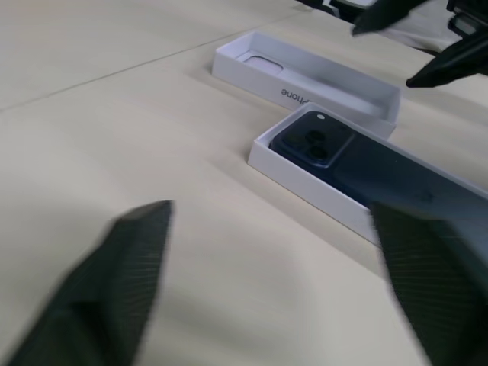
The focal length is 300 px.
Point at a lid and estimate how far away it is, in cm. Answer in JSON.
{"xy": [305, 79], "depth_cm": 33.0}
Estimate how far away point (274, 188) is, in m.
0.20
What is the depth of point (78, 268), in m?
0.06
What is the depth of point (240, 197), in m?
0.19
